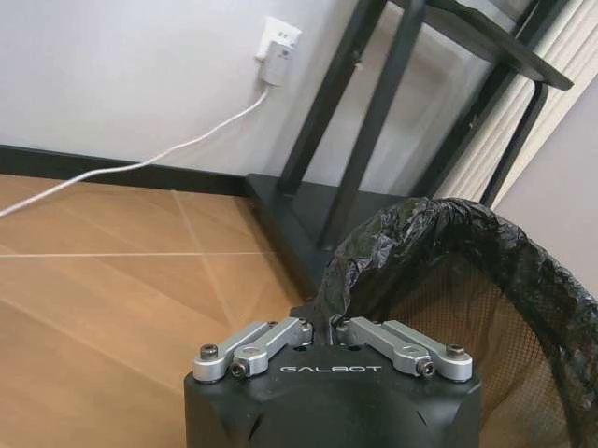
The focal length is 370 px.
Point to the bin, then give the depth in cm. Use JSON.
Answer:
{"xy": [467, 281], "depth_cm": 26.9}

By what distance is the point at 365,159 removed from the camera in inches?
28.19

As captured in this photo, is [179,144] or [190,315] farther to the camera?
[179,144]

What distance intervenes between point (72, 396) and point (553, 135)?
157.6cm

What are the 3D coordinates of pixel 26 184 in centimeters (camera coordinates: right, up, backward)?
(-52.0, 8.5, -69.9)

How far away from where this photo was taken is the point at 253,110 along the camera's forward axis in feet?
2.845

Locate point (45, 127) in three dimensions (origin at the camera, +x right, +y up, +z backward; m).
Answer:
(-0.475, 0.190, -0.686)

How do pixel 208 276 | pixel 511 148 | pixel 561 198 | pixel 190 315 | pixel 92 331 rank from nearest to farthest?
pixel 92 331 < pixel 190 315 < pixel 208 276 < pixel 511 148 < pixel 561 198

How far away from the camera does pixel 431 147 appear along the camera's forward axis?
127.4 cm

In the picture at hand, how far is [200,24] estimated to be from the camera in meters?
0.699

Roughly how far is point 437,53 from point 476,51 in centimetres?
11.8

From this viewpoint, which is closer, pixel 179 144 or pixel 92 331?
pixel 92 331

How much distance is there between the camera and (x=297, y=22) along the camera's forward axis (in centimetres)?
78.3

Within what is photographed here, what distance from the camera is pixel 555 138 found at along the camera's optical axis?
4.313ft

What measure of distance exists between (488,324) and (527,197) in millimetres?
1358

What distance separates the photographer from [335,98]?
0.796 metres

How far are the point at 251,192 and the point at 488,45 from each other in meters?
0.596

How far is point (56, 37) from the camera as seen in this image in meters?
0.611
